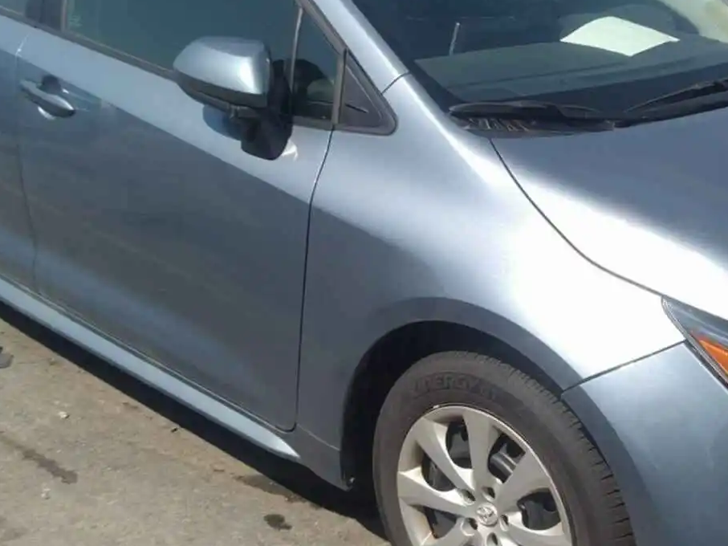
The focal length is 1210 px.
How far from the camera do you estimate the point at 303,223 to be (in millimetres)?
2870

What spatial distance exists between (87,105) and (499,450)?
163cm

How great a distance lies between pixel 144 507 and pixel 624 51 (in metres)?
1.81

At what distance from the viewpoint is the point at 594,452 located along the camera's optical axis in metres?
2.34

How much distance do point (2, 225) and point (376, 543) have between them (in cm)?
163

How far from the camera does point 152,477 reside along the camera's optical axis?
3.60 meters

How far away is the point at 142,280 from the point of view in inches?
134

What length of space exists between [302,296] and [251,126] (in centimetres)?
44

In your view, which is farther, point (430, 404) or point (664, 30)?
point (664, 30)

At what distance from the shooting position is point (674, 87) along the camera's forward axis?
3032 millimetres

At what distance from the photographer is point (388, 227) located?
2687 mm

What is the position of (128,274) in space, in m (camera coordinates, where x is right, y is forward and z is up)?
(-0.64, 3.46, 0.00)

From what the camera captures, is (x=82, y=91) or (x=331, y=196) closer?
(x=331, y=196)

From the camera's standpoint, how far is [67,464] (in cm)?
369

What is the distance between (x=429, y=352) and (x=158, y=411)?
1.55 metres

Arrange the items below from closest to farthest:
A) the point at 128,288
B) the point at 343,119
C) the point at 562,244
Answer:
the point at 562,244
the point at 343,119
the point at 128,288

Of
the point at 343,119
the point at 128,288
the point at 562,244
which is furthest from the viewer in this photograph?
the point at 128,288

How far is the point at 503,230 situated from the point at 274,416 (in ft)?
3.03

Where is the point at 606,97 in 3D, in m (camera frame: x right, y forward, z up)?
(0.59, 2.90, 0.43)

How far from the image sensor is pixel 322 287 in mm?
2844

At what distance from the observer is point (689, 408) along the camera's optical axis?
2.20 meters

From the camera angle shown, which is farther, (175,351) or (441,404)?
(175,351)

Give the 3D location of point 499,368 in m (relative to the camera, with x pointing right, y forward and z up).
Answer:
(0.28, 2.48, -0.20)
